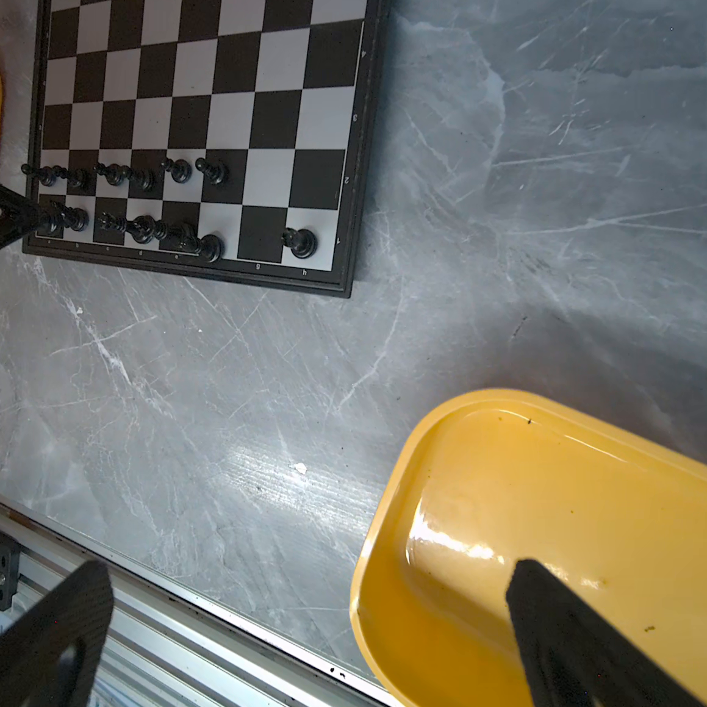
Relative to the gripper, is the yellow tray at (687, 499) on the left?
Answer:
No.
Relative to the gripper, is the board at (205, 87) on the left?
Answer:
Yes.
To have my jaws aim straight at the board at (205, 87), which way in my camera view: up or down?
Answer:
Move up in the image.
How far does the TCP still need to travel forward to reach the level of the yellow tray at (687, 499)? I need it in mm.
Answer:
Around 93 mm forward.
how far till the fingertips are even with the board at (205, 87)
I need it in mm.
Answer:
283 mm more.
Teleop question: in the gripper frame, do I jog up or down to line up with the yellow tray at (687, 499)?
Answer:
Move the gripper down.
